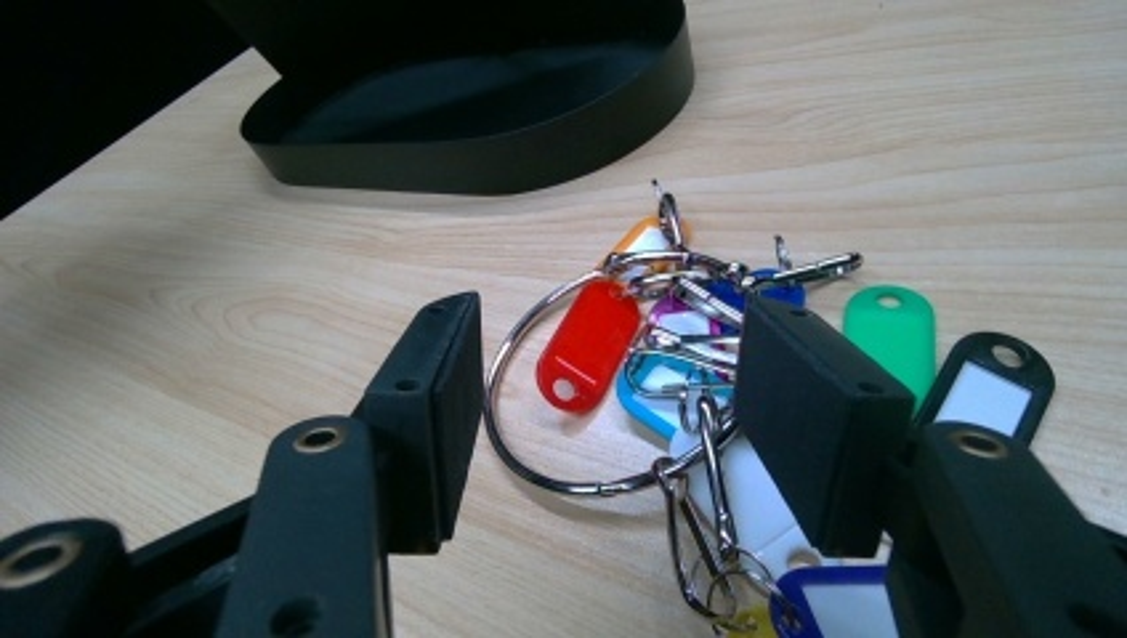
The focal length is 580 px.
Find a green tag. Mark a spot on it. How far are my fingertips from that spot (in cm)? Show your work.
Where the fingertips would meet: at (608, 352), depth ≈ 11.2 cm
Green tag: at (889, 315), depth ≈ 15.7 cm
Forward = object depth - fingertip depth = 15.7 - 11.2 = 4.5 cm
Right of the fingertips ≈ 8.0 cm
Down from the fingertips ≈ -0.8 cm
Total distance = sqrt(forward^2 + right^2 + down^2) = sqrt(4.5^2 + 8.0^2 + (-0.8)^2) = 9.2 cm
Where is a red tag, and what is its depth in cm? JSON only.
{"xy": [586, 352], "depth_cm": 17.3}
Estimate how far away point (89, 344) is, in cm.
29.5
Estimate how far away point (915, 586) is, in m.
0.066
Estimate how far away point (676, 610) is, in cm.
12.9
